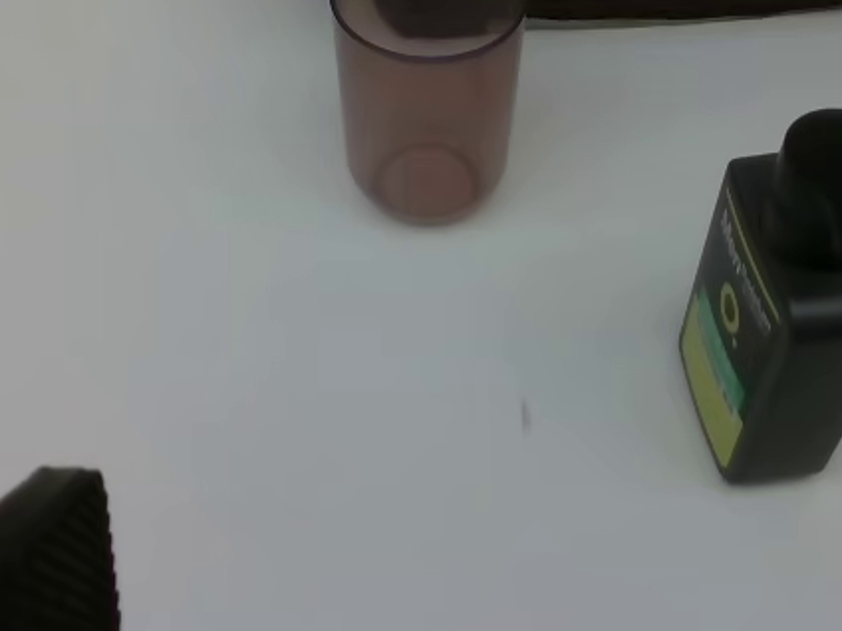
compared to the mauve cup, the label is more to the right in this shot.
For the mauve cup versus the label in the camera frame, the vertical direction is up.
